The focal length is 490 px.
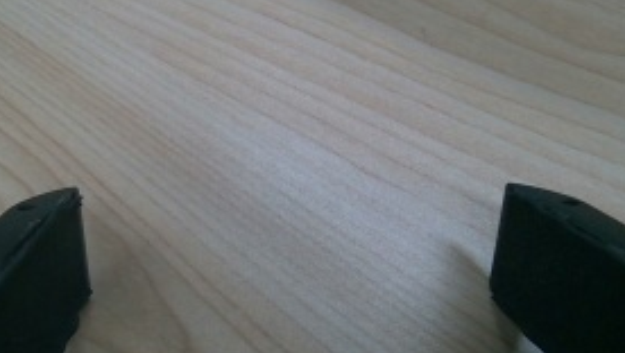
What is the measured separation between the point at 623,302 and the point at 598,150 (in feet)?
0.23

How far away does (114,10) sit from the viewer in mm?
131

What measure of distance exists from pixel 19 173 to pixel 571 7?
0.15 m

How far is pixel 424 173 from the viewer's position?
4.65 inches

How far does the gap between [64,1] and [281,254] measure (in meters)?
0.10

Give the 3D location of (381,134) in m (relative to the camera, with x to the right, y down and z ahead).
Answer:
(0.016, -0.010, 0.122)

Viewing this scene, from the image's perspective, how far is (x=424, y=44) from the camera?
0.14m

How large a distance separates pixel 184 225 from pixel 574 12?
0.409ft

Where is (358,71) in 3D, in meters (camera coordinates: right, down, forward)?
(0.012, -0.027, 0.130)

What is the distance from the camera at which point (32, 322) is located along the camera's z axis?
6.3 cm

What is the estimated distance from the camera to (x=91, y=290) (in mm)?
95

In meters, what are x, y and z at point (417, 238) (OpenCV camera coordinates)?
(0.022, 0.013, 0.110)

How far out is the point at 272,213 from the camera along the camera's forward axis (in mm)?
108

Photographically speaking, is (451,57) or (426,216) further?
(451,57)

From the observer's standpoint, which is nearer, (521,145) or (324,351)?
(324,351)

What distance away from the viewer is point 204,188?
0.11 meters

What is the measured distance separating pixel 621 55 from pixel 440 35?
0.05 meters

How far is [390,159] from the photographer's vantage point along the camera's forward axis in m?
0.12

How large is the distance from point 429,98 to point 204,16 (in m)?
0.06

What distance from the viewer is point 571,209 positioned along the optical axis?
3.17 inches

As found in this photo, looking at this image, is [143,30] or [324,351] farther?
[143,30]
